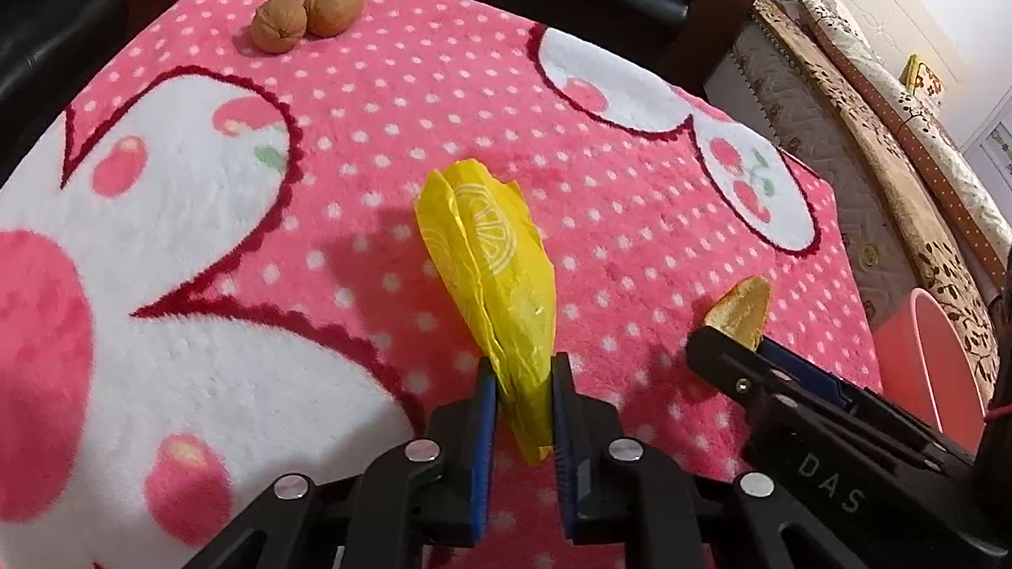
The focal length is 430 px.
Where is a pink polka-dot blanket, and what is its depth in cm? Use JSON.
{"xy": [204, 293], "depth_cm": 11.5}
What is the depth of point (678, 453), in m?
0.144
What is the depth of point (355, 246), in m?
0.148
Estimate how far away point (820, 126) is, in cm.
76.4
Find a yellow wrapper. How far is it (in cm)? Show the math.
Location: (491, 262)
Edges: (467, 324), (554, 286)
Size in the image = sqrt((554 - 467)**2 + (324 - 286)**2) = 95 px
Real size ~ 2.9 cm
Distance = focal length * real size / size in the image = 430 * 2.9 / 95 = 13.1 cm
